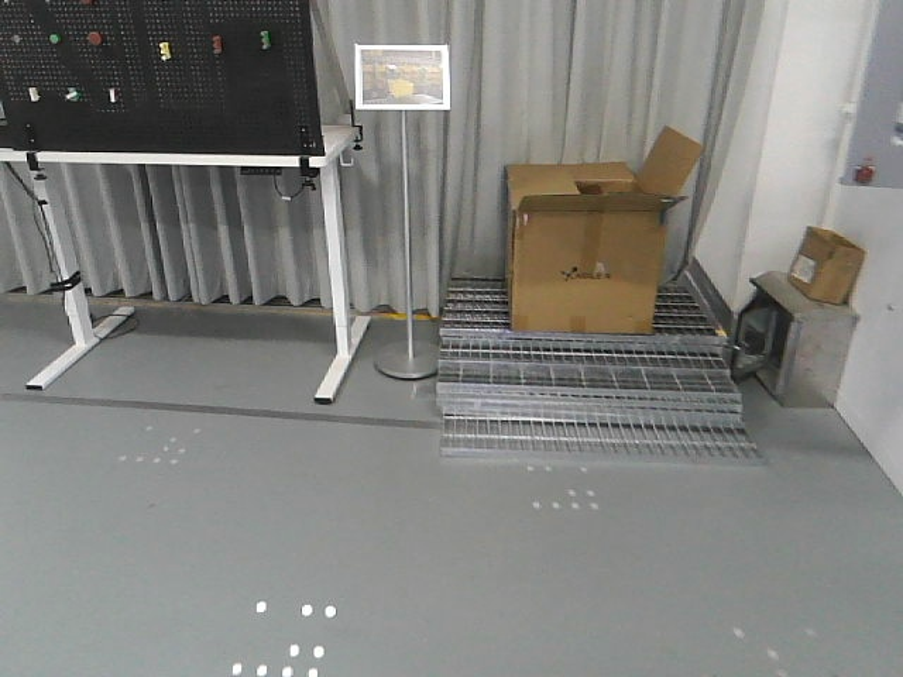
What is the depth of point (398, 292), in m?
3.015
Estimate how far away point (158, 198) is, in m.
3.035
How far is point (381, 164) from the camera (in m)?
2.828
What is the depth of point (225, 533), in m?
1.885
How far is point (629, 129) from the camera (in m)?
2.777
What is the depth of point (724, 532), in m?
1.868
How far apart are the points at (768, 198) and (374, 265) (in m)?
1.626
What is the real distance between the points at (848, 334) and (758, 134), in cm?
84.5
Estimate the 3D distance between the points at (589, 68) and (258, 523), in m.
2.037
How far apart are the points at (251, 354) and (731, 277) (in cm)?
194.3
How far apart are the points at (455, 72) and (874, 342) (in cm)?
172.9
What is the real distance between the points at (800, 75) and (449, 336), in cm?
154.0
